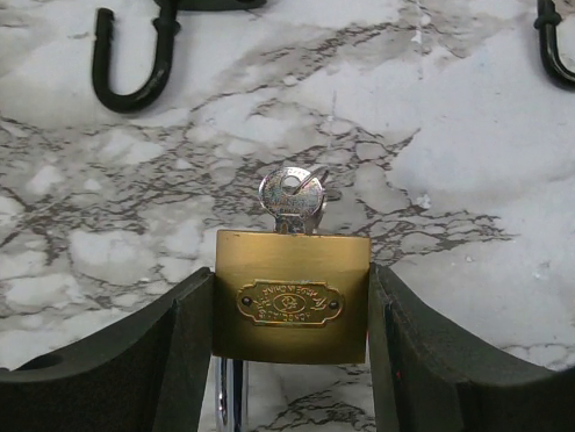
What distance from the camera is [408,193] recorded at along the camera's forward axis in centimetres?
18.7

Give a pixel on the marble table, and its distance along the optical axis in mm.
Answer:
(495,168), 184 mm

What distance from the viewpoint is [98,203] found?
204 mm

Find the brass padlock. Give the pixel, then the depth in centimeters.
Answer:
(292, 310), 13.6 centimeters

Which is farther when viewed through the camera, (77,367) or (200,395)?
(200,395)

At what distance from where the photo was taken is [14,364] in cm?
19.4

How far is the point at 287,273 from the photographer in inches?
5.40

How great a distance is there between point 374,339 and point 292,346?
2.5cm

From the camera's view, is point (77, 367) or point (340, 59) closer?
point (77, 367)

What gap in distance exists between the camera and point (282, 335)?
136mm

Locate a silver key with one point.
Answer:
[292, 198]

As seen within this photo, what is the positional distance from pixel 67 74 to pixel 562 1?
9.03 inches

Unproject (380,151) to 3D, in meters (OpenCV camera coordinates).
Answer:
(0.040, -0.027, 0.192)

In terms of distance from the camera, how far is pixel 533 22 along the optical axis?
18.7cm

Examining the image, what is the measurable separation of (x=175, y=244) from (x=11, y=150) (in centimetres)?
9.3

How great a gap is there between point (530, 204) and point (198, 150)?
142mm

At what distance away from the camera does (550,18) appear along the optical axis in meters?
0.18

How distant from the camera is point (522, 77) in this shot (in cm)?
19.0

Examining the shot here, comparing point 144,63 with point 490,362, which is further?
point 144,63

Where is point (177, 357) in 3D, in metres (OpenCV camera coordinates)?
(-0.025, 0.032, 0.104)
